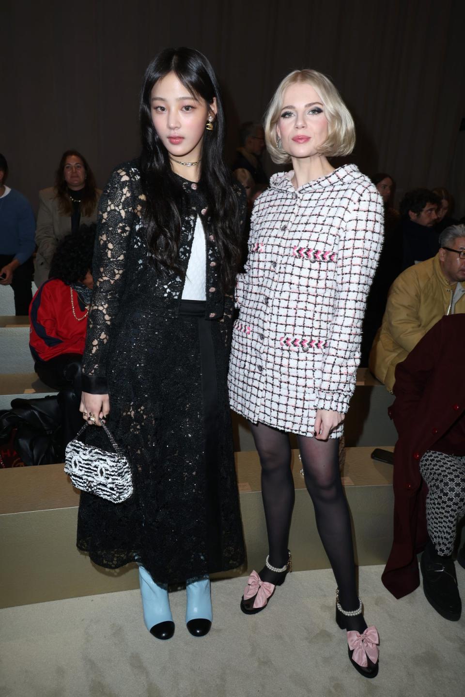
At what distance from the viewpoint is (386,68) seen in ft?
26.4

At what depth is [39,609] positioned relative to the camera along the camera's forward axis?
6.09ft

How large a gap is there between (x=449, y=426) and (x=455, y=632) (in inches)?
27.3

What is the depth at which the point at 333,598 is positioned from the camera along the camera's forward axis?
1974 mm

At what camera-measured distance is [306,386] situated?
1455mm

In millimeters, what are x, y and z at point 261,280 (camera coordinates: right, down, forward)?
(79, -189, 1527)

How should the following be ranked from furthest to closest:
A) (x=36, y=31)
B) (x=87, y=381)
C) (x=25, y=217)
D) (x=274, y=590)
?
(x=36, y=31) > (x=25, y=217) > (x=274, y=590) > (x=87, y=381)

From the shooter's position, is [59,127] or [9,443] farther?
[59,127]

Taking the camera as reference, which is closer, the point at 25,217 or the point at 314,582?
the point at 314,582

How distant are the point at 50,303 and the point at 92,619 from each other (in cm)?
139

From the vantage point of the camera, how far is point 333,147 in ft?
4.69

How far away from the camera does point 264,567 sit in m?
1.94

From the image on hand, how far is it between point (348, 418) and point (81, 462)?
1.75 meters

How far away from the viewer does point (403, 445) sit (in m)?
1.95

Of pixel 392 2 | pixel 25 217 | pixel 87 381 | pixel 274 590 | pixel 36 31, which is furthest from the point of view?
pixel 392 2

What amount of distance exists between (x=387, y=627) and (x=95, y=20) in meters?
7.11

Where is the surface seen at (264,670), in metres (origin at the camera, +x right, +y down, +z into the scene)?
(0.10, 0.96, 1.66)

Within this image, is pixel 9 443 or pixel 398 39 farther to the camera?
pixel 398 39

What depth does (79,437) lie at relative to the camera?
66.4 inches

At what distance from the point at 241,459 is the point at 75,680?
0.95m

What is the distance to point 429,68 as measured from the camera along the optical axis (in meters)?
8.26

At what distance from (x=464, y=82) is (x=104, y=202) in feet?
29.2

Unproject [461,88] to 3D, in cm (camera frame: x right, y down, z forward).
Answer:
(353, -400, 852)
